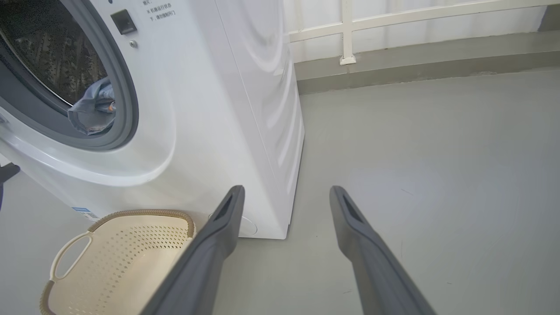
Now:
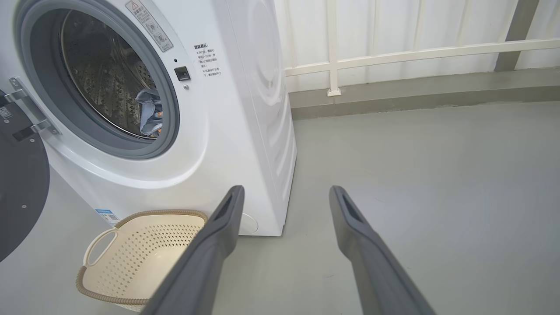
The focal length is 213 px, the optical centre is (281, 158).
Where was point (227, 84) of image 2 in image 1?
[189, 32]
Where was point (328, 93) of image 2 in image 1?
[341, 61]
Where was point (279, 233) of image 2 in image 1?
[283, 236]
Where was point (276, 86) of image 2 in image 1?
[276, 48]
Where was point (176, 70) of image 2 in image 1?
[114, 17]
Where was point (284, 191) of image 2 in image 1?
[289, 183]
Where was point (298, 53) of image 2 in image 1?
[304, 13]
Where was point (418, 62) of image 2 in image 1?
[448, 20]
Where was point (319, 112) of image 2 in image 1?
[329, 85]
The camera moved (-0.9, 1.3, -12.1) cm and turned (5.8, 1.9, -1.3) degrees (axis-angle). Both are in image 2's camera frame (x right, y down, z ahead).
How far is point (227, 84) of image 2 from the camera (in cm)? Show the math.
In image 1: (189, 32)
Lens distortion: small
Without the rotation = (189, 32) rotated by (-5.8, -1.9, 1.3) degrees = (188, 56)
Shift in x = 188 - 227 = -39 px
Pixels from centre = 188 - 281 = -93 px
Depth = (focal length · move right - pixels from centre · move ahead) / shift = (213 · (-0.9) - (-93) · (-12.1)) / (-39) = (-191.7 - 1125.3) / (-39) = -1317 / (-39) = 33.8 cm
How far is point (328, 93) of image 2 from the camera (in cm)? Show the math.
In image 1: (341, 61)
Lens distortion: small
Without the rotation = (341, 61) rotated by (-5.8, -1.9, 1.3) degrees = (333, 88)
Shift in x = 333 - 328 = 5 px, too small to triangulate
Depth by eye ≈ 107.1 cm
